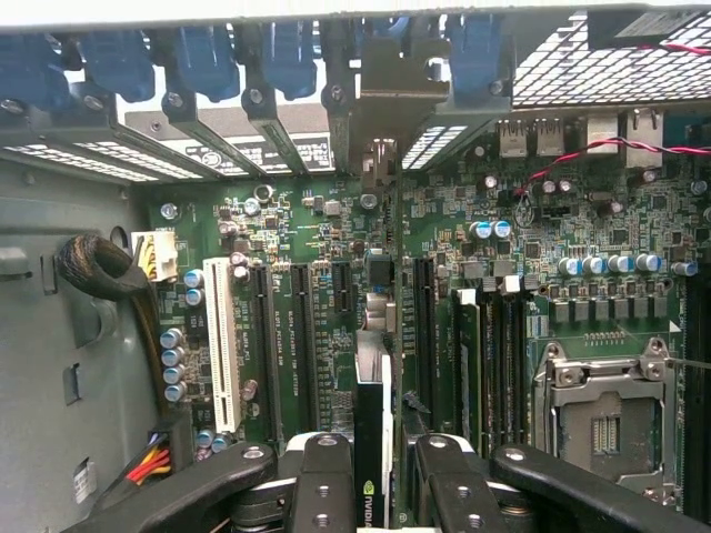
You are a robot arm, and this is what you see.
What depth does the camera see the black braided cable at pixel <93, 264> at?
Roughly 16.0cm.
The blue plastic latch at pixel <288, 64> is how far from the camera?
9.9cm or so.
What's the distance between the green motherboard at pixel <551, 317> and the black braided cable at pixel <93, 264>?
Somewhere around 21.0cm.
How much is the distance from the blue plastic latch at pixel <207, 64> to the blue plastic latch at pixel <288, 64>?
approx 1.8cm
